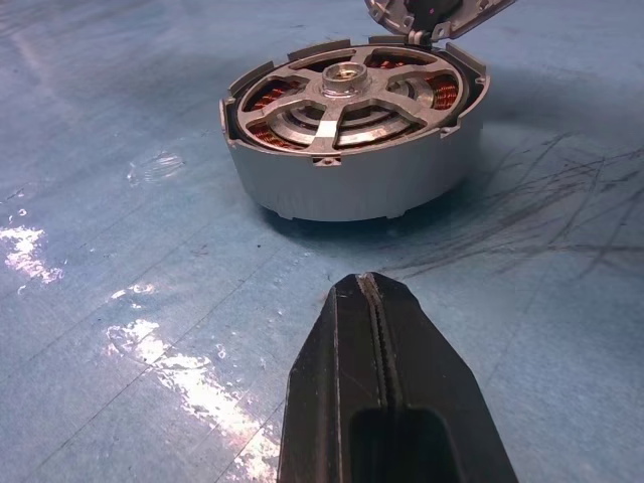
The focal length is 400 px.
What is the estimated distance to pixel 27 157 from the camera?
251 millimetres

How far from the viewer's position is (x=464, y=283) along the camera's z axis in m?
0.135

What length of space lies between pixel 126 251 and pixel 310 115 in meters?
0.099

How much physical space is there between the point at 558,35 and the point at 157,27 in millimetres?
384

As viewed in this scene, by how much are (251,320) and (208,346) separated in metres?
0.016

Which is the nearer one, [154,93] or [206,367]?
[206,367]

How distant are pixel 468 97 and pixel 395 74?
0.109ft

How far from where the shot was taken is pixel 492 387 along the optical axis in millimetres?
110

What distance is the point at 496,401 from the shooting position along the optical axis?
0.108 metres

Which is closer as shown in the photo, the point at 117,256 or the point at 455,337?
the point at 455,337

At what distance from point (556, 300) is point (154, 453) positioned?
129 millimetres

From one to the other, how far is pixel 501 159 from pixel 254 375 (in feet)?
0.461

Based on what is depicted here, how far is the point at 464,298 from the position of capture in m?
0.131

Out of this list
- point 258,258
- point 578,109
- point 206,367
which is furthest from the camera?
point 578,109

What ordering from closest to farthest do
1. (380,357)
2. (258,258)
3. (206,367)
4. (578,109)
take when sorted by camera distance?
1. (380,357)
2. (206,367)
3. (258,258)
4. (578,109)

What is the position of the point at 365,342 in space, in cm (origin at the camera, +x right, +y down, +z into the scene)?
(0.8, 1.8, 7.1)

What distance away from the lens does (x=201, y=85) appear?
28.9 cm

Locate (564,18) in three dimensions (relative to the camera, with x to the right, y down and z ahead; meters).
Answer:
(0.169, -0.153, 0.271)

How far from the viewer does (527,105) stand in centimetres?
20.6

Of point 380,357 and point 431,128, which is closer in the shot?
point 380,357

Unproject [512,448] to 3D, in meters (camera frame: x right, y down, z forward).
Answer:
(0.049, 0.053, 0.099)

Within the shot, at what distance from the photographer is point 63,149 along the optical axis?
25.1 centimetres

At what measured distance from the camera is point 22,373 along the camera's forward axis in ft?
0.442
